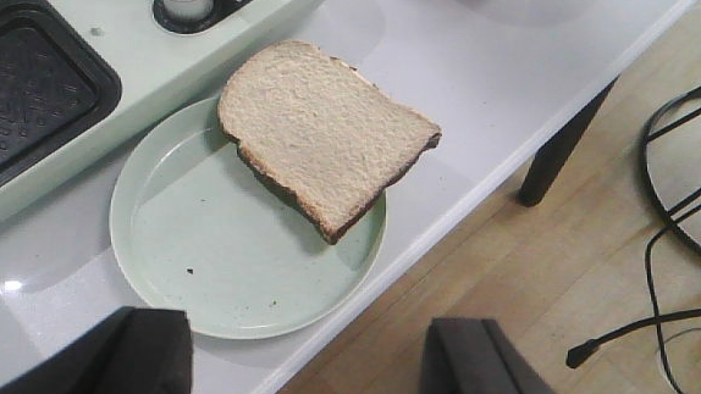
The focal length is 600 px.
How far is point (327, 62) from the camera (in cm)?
43.2
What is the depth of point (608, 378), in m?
1.16
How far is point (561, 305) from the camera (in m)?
1.22
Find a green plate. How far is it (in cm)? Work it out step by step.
Pixel: (208, 245)
Endpoints: (123, 167), (346, 297)
Size in the image = √((346 - 123)² + (297 - 167)²) = 258 px
True size ≈ 17.5 cm
Distance = focal length × true size / size in the image = 600 × 17.5 / 258 = 40.7 cm
